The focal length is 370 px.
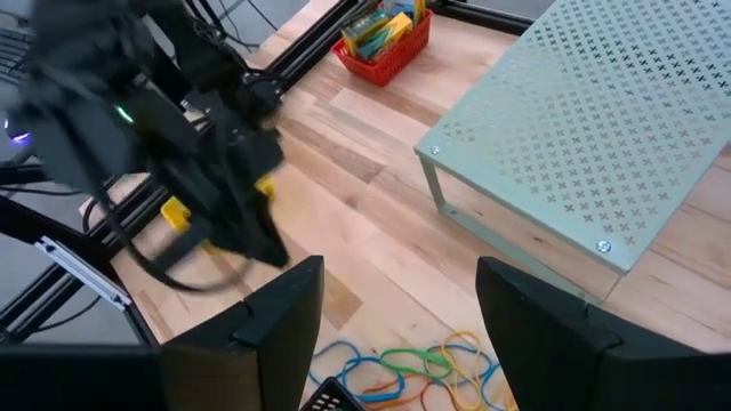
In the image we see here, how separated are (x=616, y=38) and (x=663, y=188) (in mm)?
181

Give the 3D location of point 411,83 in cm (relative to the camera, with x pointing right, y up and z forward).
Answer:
(7.8, 21.0, 62.7)

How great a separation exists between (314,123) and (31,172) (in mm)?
401

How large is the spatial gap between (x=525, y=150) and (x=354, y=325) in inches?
10.89

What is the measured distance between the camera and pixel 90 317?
0.580 meters

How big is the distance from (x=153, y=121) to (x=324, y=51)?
1.700 feet

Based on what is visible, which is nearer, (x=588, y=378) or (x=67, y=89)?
(x=588, y=378)

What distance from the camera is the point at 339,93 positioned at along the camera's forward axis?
0.668 m

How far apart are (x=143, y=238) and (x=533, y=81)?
63.2 cm

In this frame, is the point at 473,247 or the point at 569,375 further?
the point at 473,247

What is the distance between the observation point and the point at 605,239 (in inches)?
11.21

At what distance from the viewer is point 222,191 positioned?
31.5 cm

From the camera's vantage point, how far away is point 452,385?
38.7 centimetres

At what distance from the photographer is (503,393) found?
37.0 centimetres

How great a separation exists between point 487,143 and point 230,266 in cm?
39.9

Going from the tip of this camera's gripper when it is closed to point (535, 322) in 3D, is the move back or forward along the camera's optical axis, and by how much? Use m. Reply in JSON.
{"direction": "back", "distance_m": 0.034}

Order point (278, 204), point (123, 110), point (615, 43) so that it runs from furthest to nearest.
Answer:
1. point (278, 204)
2. point (615, 43)
3. point (123, 110)

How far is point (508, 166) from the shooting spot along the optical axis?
341 millimetres

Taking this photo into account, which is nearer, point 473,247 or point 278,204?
point 473,247

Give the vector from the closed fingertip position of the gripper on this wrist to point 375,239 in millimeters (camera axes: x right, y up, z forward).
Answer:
(2, -24, 392)

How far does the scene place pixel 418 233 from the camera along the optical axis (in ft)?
1.598

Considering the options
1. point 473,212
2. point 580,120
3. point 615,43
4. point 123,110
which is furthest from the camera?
point 473,212

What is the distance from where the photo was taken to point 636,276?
389 mm

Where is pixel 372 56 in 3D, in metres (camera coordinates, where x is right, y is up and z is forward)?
(0.011, 0.243, 0.593)

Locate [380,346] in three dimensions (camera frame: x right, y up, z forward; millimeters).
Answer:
(18, -161, 429)

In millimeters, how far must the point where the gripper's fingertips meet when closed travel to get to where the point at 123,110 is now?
243

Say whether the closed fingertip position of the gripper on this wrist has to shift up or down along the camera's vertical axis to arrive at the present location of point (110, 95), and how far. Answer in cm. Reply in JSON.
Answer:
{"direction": "up", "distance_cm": 9.4}
